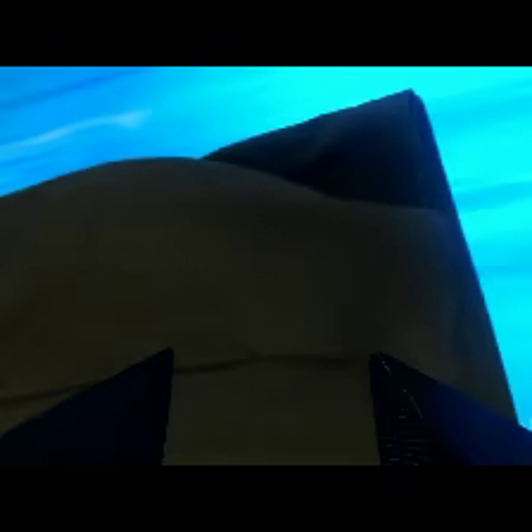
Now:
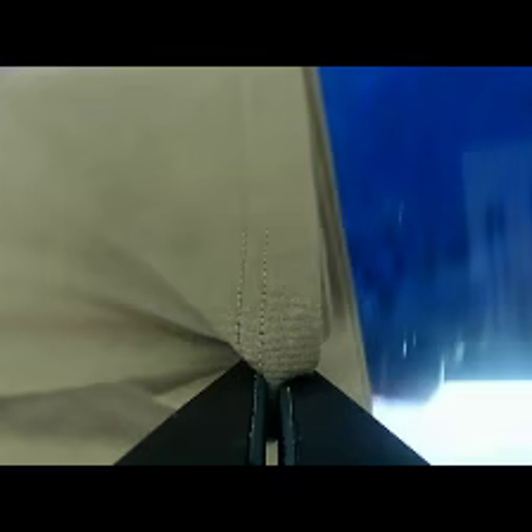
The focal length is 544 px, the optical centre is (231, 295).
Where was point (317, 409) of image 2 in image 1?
on the gripper
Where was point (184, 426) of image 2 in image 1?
on the gripper
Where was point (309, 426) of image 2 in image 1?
on the gripper
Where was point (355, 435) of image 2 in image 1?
on the gripper
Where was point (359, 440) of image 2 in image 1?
on the gripper
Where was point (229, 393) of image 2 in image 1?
on the gripper
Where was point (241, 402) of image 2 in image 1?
on the gripper
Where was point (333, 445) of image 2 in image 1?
on the gripper
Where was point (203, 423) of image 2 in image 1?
on the gripper
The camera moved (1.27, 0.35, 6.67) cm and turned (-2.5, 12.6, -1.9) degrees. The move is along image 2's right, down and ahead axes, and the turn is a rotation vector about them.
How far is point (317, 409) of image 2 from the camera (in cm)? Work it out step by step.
Same point in image 1: it moves with the camera, so can't triangulate
Depth ≈ 12.7 cm
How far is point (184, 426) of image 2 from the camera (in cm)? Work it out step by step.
Same point in image 1: it moves with the camera, so can't triangulate
Depth ≈ 11.9 cm
